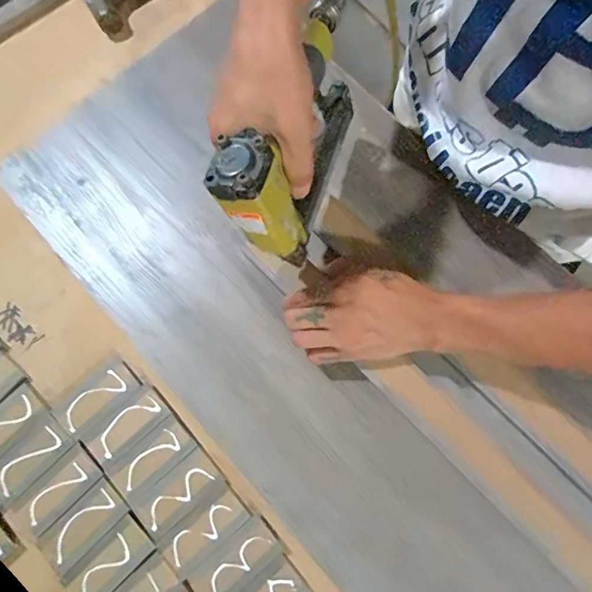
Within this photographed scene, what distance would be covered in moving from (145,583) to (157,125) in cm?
46.1

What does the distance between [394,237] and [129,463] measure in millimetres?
340

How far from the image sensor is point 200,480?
402 mm

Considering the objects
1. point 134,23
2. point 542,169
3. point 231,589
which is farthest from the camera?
point 134,23

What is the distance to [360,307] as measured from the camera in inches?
14.58

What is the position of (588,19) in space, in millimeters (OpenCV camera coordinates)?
(151, -143, 223)

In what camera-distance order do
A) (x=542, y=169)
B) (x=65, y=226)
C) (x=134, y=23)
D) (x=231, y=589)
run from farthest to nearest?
1. (x=134, y=23)
2. (x=65, y=226)
3. (x=231, y=589)
4. (x=542, y=169)

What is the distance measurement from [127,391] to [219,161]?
9.98 inches

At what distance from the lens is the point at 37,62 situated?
566mm

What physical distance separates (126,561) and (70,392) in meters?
0.17

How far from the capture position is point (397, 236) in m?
0.45

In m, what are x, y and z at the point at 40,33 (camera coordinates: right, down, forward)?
(-0.313, -0.323, 0.564)

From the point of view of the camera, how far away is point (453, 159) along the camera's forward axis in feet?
1.23

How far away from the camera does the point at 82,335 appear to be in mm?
456

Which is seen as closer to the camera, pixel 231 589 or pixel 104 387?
pixel 231 589

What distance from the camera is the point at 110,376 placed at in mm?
436

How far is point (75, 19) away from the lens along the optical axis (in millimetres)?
564

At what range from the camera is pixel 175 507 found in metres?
0.40

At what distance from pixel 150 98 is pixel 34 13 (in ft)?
0.66

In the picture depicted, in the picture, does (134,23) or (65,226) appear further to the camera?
(134,23)

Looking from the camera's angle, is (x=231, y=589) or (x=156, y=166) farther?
(x=156, y=166)

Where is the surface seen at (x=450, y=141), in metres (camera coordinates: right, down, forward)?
(0.135, -0.134, 0.377)

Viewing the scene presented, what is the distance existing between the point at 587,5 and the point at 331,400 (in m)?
0.34
